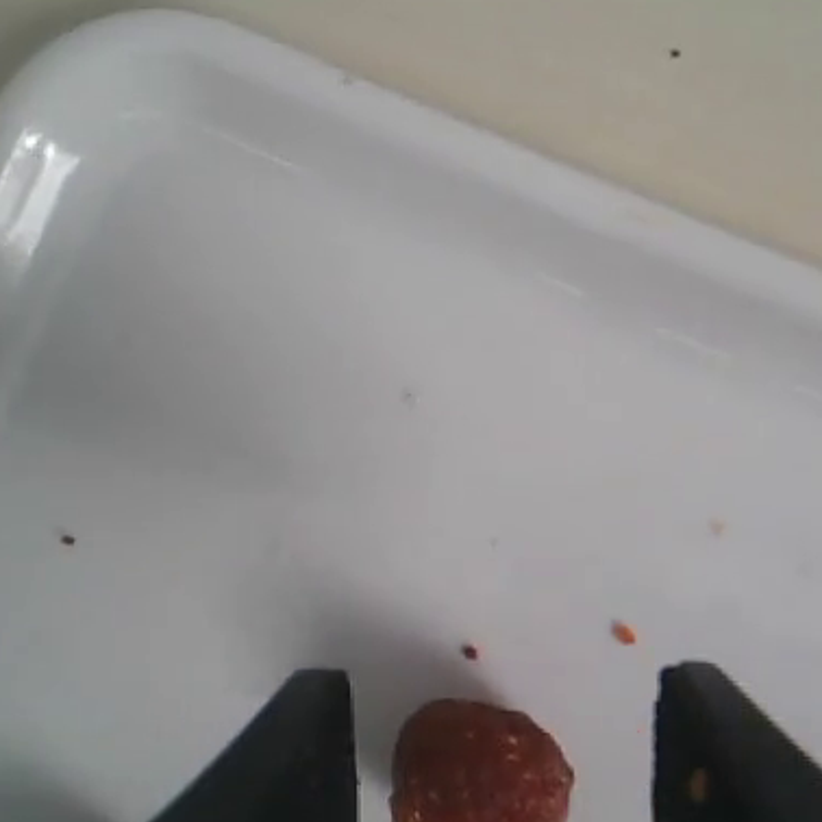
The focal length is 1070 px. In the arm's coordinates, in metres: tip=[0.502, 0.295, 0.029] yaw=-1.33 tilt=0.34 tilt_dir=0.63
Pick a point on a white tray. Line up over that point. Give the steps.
White tray: pixel (364, 390)
Spot straight below the gripper: (537, 653)
Gap right in the picture ≈ -0.029 m
Gap up in the picture ≈ 0.041 m
Picture right, in the arm's axes = (cos(yaw), sin(yaw)) = (cos(-1.33), sin(-1.33)) = (0.238, -0.971)
Picture up, in the arm's axes = (-sin(yaw), cos(yaw)) = (0.971, 0.238)
Move = gap right × picture right + gap up × picture up = -0.029 × (0.238, -0.971) + 0.041 × (0.971, 0.238) = (0.033, 0.038) m
Target = tip + move = (0.502, 0.295) + (0.033, 0.038) = (0.535, 0.333) m
Length of the move = √(0.033² + 0.038²) = 0.050 m
Lined up to begin with (within 0.02 m)? 0.050 ≥ 0.02, so no
